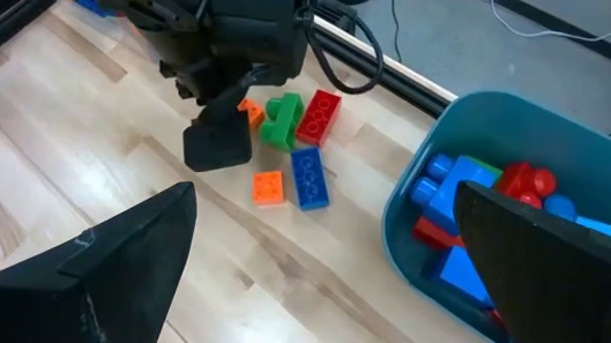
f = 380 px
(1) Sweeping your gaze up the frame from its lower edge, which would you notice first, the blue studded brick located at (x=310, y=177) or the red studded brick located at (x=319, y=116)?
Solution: the blue studded brick
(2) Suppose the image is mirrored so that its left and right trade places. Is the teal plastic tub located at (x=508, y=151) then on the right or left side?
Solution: left
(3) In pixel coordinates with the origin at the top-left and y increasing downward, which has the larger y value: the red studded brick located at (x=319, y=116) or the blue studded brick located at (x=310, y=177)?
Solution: the blue studded brick
